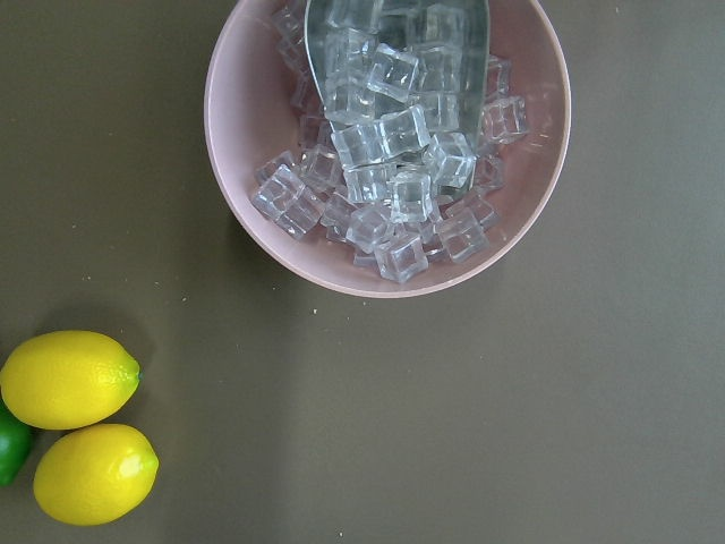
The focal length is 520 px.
(1) So how far away from us is the pink bowl at (233, 124) in this picture?
Solution: About 30.7 centimeters.
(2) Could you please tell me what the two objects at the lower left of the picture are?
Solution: They are two yellow lemons, which may be artificial.
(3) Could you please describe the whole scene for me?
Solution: A round pink bowl of clear ice cubes, with a scoop resting in it, sits at the top of a plain grayish-brown surface. Two yellow lemons lie at the lower left, with part of a green object visible beside them at the edge. A few tiny crumbs or specks are scattered on the otherwise empty surface.
